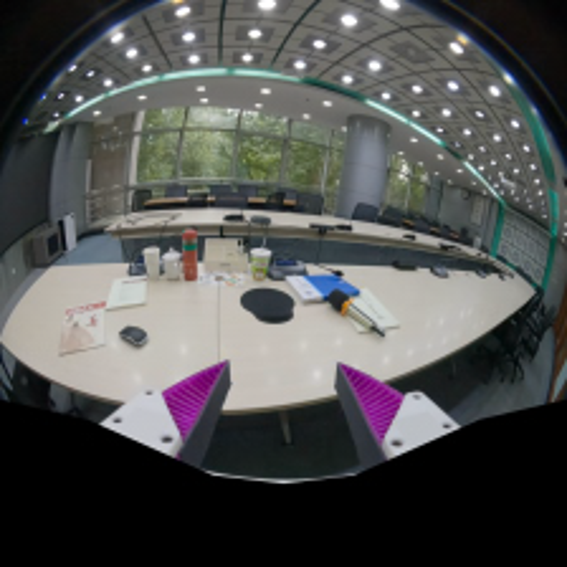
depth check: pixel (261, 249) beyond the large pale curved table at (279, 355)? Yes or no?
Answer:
Yes
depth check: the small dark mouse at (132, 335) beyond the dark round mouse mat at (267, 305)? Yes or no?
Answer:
No
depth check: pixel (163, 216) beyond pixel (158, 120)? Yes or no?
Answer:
No
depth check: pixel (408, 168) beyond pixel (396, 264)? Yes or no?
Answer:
Yes
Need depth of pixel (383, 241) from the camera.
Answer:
That's 256 centimetres.
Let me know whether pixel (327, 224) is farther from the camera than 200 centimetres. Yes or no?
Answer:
Yes
